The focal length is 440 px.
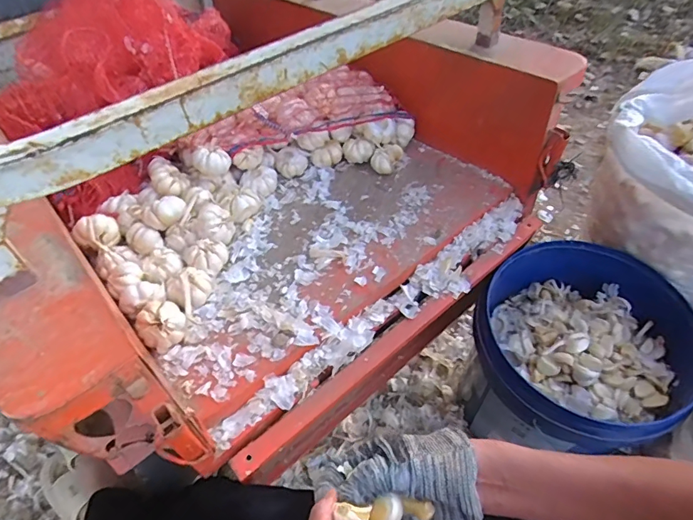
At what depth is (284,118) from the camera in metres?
0.772

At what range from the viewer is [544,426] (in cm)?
60.5

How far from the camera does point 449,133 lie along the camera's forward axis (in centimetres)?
82.8

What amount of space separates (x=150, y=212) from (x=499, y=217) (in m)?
0.544

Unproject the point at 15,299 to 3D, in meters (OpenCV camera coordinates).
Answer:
(-0.296, 0.036, 0.396)

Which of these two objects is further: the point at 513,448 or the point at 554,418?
the point at 554,418

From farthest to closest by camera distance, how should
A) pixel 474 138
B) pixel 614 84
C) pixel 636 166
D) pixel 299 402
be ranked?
1. pixel 614 84
2. pixel 474 138
3. pixel 636 166
4. pixel 299 402

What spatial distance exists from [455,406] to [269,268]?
1.590 ft

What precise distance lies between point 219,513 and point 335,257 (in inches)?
13.84

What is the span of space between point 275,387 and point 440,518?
258mm

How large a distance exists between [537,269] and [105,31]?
36.15 inches

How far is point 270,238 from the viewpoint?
2.316 ft

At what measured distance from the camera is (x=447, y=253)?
0.676 metres

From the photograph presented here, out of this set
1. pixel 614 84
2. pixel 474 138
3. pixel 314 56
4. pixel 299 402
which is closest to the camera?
pixel 314 56

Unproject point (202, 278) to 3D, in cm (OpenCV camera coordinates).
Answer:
(-20.0, 2.6, 61.2)

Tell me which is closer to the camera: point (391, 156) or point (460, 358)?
point (391, 156)

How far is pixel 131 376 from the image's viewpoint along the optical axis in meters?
0.351

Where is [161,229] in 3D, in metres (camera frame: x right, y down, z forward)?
(-0.282, -0.046, 0.673)

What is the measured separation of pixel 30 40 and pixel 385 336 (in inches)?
40.20

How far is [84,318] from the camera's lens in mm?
377

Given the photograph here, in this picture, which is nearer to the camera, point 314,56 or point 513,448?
point 314,56

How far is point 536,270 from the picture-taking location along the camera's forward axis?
0.780m

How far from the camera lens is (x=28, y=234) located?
46.6cm
